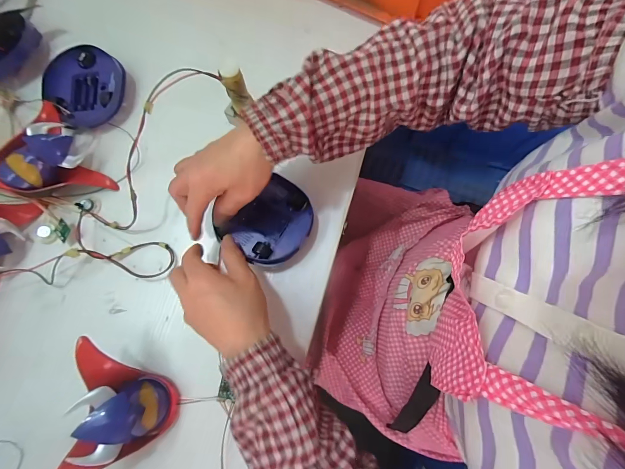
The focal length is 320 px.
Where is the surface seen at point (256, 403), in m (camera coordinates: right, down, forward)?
(-0.043, 0.131, 0.248)

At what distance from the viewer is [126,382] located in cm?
30.9

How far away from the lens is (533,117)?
26.0 cm

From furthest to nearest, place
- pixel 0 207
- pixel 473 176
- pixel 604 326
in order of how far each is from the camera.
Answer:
pixel 473 176 > pixel 0 207 > pixel 604 326

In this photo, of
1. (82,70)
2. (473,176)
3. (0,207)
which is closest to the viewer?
(0,207)

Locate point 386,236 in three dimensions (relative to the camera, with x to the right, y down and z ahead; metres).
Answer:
(0.130, 0.003, 0.562)

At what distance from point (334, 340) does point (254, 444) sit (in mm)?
251

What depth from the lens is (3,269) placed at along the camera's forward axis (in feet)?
1.202

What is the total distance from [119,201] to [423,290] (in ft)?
1.266

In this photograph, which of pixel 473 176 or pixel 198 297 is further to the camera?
pixel 473 176

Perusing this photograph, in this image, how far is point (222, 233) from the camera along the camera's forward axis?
1.199 feet

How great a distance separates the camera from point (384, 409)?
1.526ft

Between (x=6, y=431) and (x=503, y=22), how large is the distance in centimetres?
59.8

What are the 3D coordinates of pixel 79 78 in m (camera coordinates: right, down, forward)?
(-0.308, -0.207, 0.425)

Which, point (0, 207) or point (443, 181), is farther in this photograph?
point (443, 181)

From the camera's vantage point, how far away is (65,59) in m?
0.421

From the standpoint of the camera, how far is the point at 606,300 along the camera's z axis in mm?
174

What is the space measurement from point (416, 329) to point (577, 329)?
194 millimetres

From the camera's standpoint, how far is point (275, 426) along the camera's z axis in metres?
0.247

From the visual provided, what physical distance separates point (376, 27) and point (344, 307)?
42.8 centimetres

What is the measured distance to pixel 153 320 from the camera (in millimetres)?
368

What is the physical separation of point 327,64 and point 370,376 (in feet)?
1.362

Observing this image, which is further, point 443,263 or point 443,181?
point 443,181
